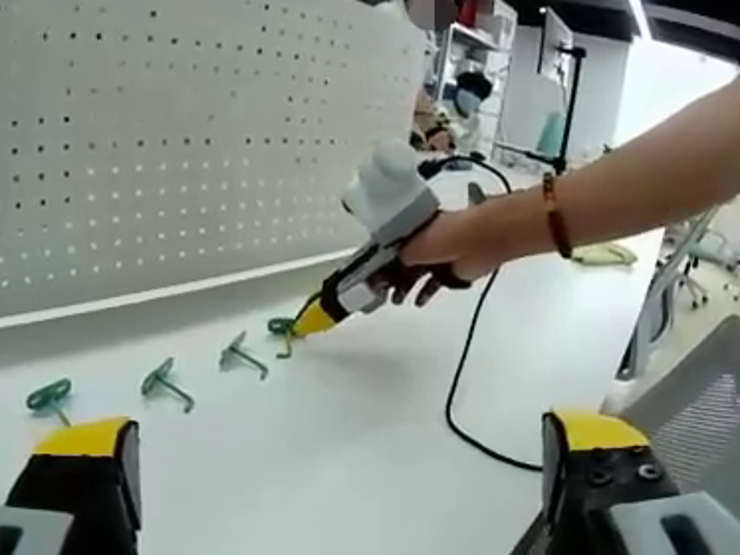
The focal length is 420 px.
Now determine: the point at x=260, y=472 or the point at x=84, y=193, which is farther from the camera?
The point at x=84, y=193.
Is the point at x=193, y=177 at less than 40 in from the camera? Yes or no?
Yes.
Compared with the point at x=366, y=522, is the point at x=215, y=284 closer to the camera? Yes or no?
No.
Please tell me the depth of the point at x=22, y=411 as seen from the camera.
Approx. 9.3 in.
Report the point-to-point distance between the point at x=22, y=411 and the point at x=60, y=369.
Approx. 2.4 in.
